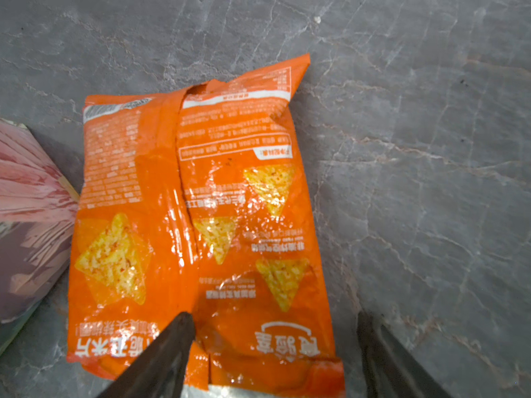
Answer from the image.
How far forward must the end effector still travel before its fingertips draw level with the yellow-orange packet at [195, 232] (millimeters)? Leave out the unit. -> 17
For alignment with the yellow-orange packet at [195, 232], would you move the gripper left or right? -> left
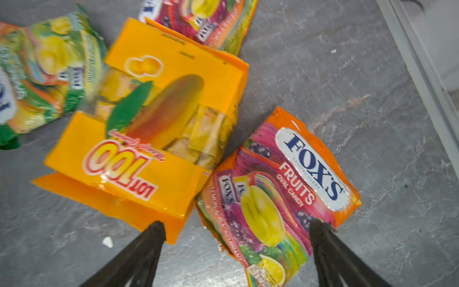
How far forward must the end effector still travel before its fingertips draw level with the orange-yellow pack at [134, 157] (millimeters)? Leave out the unit. -> 59
For alignment with the orange-yellow pack at [134, 157], would you move the gripper left or right? -> left
